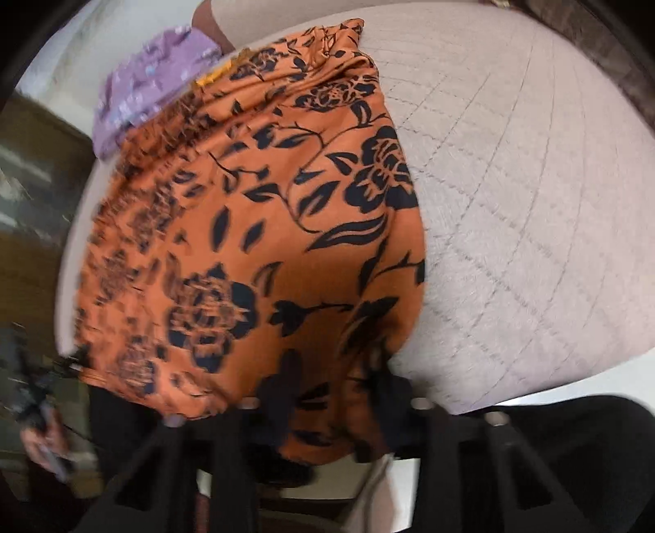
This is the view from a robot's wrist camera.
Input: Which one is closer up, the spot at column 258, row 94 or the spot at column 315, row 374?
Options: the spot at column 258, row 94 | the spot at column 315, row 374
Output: the spot at column 315, row 374
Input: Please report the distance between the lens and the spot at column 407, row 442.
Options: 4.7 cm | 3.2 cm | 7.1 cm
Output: 7.1 cm
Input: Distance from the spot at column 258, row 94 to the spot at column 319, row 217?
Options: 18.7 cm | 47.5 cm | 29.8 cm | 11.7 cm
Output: 18.7 cm
